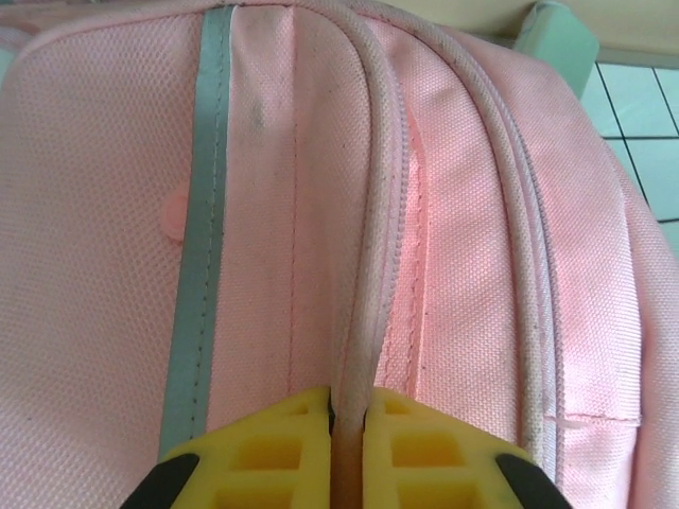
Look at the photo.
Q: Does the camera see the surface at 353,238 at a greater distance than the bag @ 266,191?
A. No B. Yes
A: A
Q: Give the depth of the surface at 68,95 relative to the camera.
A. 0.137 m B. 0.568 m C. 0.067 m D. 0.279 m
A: A
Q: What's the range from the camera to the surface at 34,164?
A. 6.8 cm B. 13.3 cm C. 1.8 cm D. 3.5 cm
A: B
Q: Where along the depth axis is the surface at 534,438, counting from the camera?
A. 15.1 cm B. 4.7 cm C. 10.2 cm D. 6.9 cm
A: C
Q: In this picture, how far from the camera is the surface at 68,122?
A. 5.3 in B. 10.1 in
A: A
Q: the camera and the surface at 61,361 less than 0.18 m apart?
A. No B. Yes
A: B
